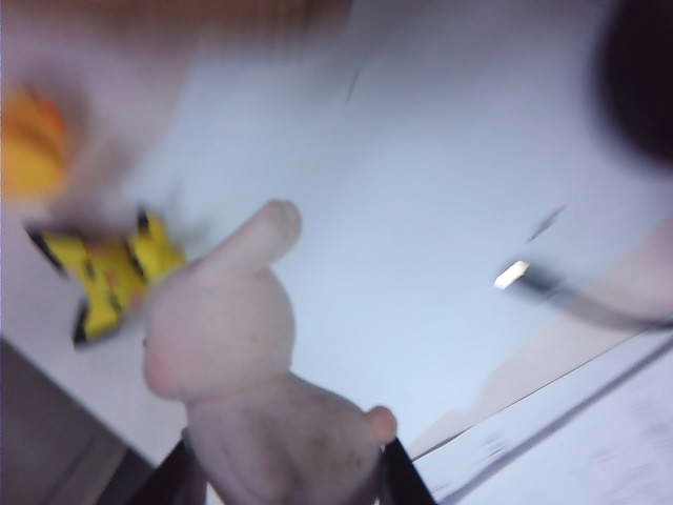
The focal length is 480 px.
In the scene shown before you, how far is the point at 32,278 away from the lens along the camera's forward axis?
0.253m

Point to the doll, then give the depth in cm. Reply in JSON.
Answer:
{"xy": [248, 368], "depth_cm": 8.6}

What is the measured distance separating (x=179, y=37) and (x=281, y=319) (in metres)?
0.209

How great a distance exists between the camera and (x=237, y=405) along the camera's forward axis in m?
0.086

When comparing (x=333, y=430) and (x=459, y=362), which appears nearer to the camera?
(x=333, y=430)

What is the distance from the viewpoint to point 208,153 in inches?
9.96

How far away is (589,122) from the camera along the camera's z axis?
0.264m

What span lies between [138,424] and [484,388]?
0.638 feet

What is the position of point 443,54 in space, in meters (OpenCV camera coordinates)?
(0.053, -0.104, 0.255)

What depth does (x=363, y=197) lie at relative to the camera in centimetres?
26.1

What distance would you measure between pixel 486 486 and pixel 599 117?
0.218 m

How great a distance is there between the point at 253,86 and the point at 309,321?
0.423 feet

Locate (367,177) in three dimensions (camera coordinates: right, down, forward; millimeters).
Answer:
(14, -40, 260)

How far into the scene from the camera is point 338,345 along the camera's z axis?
0.879ft

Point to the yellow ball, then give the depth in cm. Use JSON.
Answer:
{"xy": [31, 141], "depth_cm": 21.5}

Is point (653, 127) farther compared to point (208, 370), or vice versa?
point (653, 127)

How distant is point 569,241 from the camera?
0.888ft

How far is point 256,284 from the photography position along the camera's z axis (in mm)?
90

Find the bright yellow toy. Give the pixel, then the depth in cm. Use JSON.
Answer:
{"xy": [110, 268], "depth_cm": 22.9}

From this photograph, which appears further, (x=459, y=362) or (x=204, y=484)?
(x=459, y=362)
